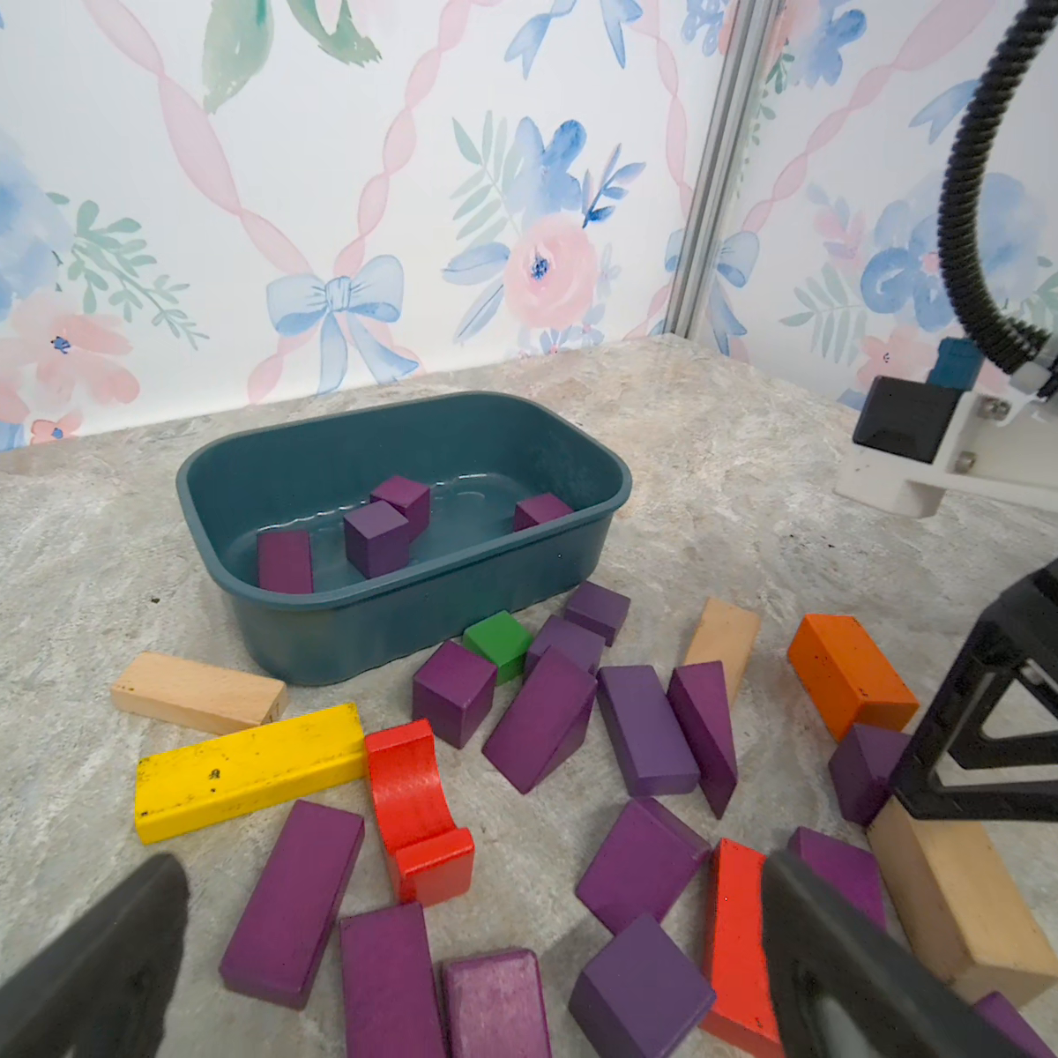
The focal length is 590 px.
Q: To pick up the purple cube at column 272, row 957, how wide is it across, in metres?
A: About 0.030 m across.
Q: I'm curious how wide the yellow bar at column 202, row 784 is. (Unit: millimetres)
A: 31 mm, roughly.
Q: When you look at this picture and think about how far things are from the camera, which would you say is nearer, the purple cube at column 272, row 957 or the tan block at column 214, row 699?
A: the purple cube
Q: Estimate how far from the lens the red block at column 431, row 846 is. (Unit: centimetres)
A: That's 21.1 cm.
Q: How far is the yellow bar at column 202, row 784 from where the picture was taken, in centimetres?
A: The camera is 23.7 cm from the yellow bar at column 202, row 784.
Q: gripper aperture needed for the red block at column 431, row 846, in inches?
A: About 1.1 in, judging by the image.
